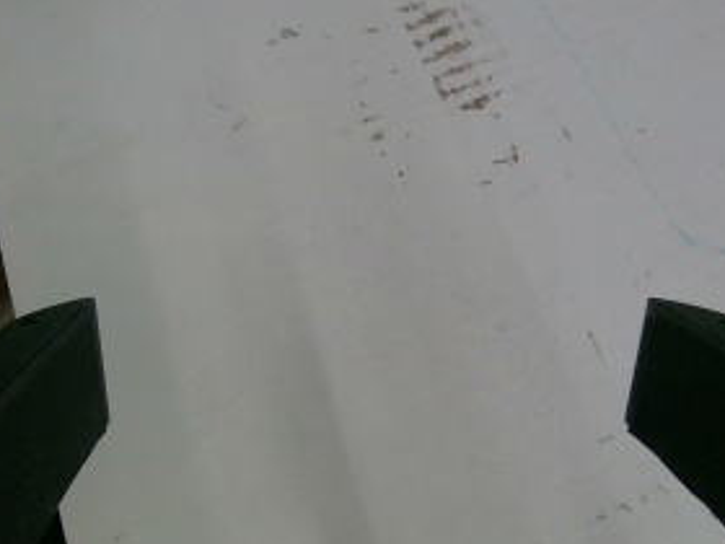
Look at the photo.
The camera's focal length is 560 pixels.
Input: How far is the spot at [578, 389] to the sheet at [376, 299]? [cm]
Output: Estimated: 9.6 centimeters.
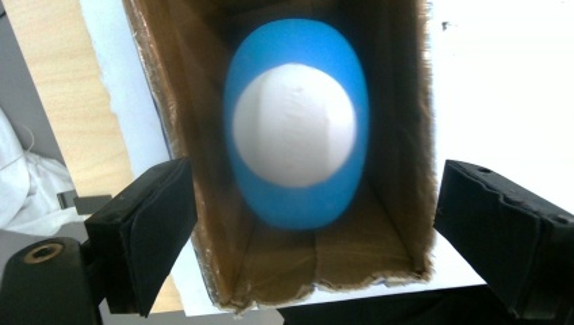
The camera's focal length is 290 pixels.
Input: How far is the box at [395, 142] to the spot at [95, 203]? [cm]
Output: Estimated: 32.8 centimeters.
